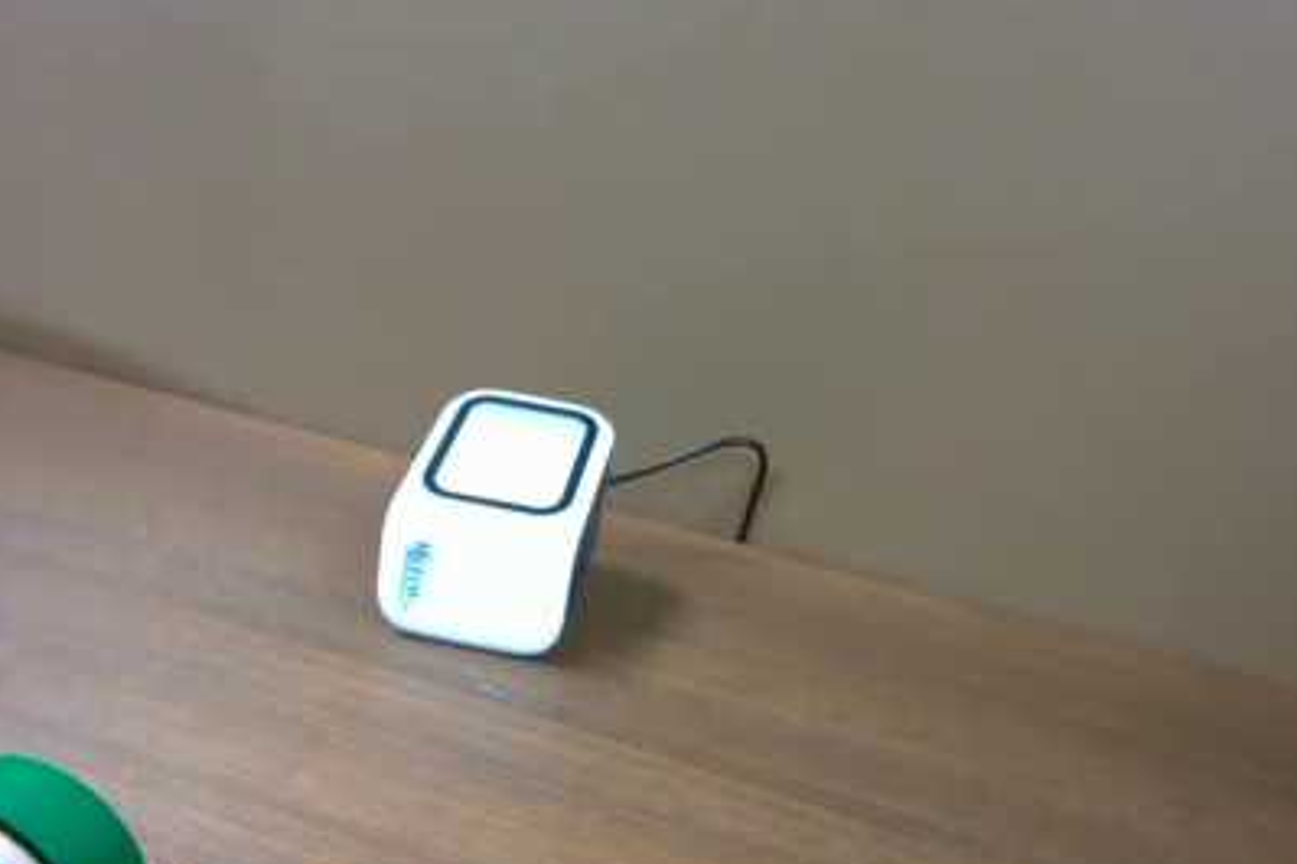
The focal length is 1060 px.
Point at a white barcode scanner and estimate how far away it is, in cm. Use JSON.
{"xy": [500, 497], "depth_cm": 49.6}
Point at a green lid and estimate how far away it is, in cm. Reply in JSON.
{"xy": [14, 790], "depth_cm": 27.4}
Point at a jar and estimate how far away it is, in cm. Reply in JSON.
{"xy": [8, 855], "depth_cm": 25.8}
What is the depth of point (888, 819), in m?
0.430
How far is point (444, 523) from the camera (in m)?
0.481
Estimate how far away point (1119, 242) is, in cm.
54.0
